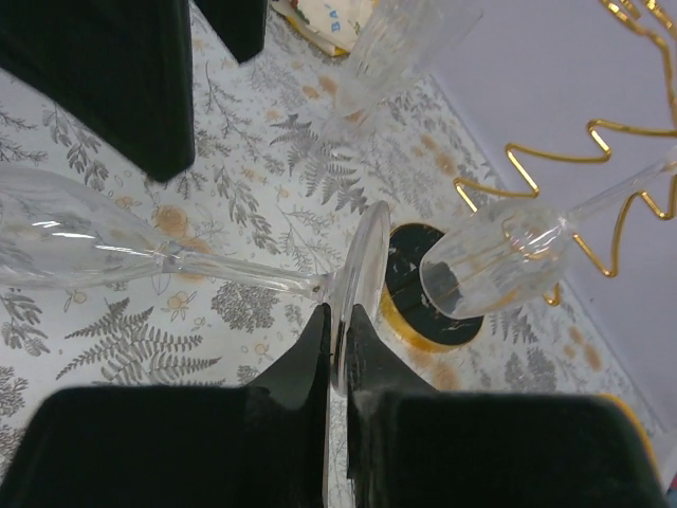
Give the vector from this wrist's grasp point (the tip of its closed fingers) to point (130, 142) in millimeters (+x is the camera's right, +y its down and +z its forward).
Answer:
(-49, -46, -53)

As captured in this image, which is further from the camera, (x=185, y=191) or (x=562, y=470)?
(x=185, y=191)

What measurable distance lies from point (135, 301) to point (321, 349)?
0.903 ft

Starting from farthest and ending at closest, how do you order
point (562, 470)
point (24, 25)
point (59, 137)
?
point (59, 137)
point (24, 25)
point (562, 470)

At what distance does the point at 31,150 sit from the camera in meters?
0.331

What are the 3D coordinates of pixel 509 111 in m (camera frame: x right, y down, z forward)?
(0.274, -0.241, 0.674)

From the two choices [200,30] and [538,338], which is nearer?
[200,30]

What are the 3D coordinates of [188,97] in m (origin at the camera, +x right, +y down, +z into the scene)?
(-0.034, -0.036, 0.091)

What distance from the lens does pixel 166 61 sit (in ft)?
0.275

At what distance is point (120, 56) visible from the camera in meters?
0.083

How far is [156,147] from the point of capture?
9.7 cm

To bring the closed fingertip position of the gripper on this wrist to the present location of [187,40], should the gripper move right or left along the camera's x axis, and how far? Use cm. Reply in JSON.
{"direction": "left", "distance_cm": 3.1}

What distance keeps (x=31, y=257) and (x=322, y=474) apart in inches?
6.11

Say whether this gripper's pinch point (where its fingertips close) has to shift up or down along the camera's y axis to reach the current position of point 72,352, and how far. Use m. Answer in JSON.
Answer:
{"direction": "down", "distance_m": 0.048}

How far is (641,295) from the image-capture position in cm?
62.1

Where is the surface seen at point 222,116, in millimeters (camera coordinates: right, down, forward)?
(-129, -153, 445)

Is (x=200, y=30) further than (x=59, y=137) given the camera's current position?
Yes

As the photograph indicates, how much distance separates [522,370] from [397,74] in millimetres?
383

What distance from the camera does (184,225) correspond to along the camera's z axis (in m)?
0.371

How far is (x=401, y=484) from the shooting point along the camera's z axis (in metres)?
0.031

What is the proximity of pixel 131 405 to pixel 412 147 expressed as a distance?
0.601m

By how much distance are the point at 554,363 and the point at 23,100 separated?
656 mm

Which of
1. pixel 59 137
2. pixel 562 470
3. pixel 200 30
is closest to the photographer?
pixel 562 470

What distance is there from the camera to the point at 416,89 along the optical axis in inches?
26.48

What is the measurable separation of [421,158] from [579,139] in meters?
0.243

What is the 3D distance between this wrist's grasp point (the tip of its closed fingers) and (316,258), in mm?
282

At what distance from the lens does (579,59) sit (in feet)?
1.898
